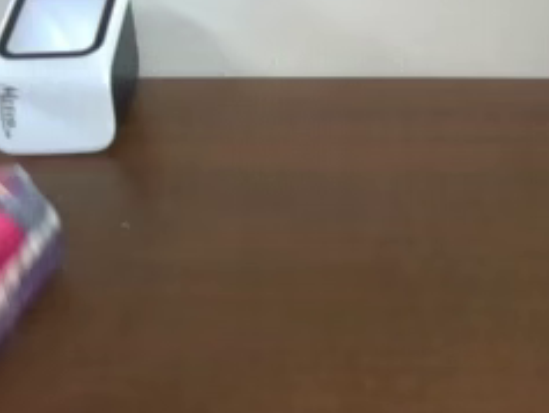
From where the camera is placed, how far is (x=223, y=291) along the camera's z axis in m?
0.398

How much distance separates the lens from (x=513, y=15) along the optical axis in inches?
22.60

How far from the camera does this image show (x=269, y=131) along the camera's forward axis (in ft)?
1.815

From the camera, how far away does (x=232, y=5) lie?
611 mm

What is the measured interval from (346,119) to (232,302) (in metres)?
0.217

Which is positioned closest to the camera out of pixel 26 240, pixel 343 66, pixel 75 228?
pixel 26 240

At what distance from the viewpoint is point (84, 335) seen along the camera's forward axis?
380 mm

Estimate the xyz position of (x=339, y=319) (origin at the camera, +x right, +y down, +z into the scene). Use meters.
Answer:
(0.033, 0.055, 0.372)

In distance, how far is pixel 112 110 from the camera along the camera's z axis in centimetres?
52.6

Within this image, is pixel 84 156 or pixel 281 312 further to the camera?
pixel 84 156

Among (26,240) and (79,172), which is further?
(79,172)

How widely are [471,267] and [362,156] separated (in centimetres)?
13.8

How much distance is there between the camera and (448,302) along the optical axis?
374 mm

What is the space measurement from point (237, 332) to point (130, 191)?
15.9cm

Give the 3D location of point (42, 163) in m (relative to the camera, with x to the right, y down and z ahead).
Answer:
(-0.157, -0.030, 0.537)

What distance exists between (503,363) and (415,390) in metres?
0.044

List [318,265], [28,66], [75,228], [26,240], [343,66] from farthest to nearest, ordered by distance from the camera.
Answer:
[343,66] > [28,66] > [75,228] > [318,265] > [26,240]

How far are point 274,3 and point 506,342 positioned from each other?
1.182 ft

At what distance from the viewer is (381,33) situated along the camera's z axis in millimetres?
601

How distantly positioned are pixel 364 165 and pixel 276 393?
0.205 m

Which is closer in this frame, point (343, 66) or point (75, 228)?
point (75, 228)

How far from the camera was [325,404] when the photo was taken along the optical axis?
0.326m

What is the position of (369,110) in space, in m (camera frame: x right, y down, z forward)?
(0.074, -0.074, 0.568)
